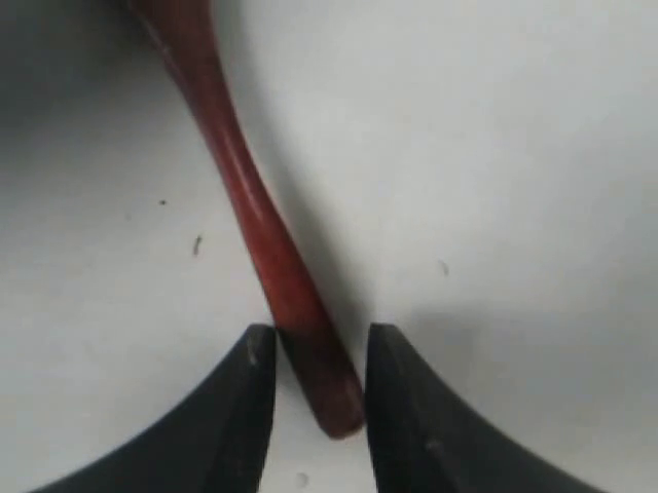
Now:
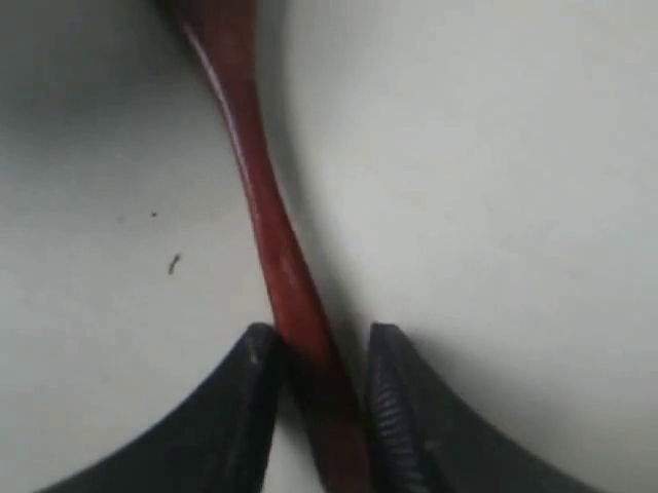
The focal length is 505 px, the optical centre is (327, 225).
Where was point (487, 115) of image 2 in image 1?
[475, 25]
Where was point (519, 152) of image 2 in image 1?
[510, 57]
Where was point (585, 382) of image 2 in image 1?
[584, 257]
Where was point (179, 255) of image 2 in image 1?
[200, 236]
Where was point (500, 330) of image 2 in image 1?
[507, 231]
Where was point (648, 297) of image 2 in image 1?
[635, 170]
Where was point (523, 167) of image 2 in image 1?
[515, 72]
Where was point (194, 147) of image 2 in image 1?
[186, 126]
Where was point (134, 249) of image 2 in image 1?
[154, 241]
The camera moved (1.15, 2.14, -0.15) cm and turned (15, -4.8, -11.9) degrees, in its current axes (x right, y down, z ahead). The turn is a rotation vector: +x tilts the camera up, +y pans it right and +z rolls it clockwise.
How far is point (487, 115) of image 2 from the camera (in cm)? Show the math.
Match in image 1: (475, 25)
Lens distortion: small
With the camera's turn undone = (475, 25) rotated by (-15, 4.8, 11.9) degrees = (536, 199)
Shift in y = 199 - 115 = 84 px
Pixels from centre = 199 - 225 = -26 px
Depth = (focal length · move down - pixels from centre · move ahead) / shift = (505 · 2.14 - (-26) · (-0.15)) / 84 = (1080.7 - 3.9) / 84 = 1076.8 / 84 = 12.8 cm
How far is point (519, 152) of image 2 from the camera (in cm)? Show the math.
Match in image 1: (510, 57)
Lens distortion: small
With the camera's turn undone = (510, 57) rotated by (-15, 4.8, 11.9) degrees = (568, 235)
Shift in y = 235 - 152 = 83 px
Pixels from centre = 235 - 225 = 10 px
Depth = (focal length · move down - pixels from centre · move ahead) / shift = (505 · 2.14 - 10 · (-0.15)) / 83 = (1080.7 - (-1.5)) / 83 = 1082.2 / 83 = 13.0 cm
